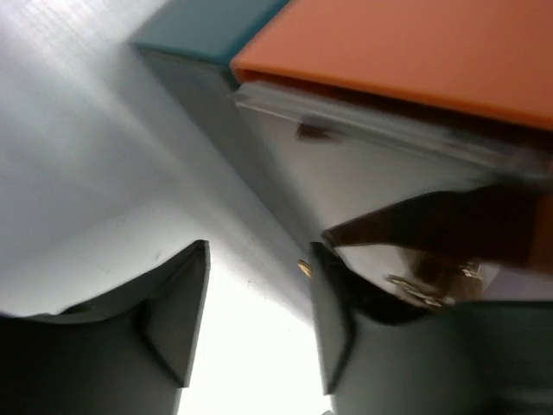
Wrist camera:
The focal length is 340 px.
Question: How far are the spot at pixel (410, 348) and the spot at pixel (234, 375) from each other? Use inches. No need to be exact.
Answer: 11

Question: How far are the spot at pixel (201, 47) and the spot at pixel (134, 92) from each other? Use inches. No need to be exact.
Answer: 3

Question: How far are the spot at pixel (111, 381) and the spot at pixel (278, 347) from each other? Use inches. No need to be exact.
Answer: 10

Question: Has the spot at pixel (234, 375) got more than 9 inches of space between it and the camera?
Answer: Yes

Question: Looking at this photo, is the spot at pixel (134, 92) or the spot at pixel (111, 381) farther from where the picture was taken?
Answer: spot at pixel (134, 92)

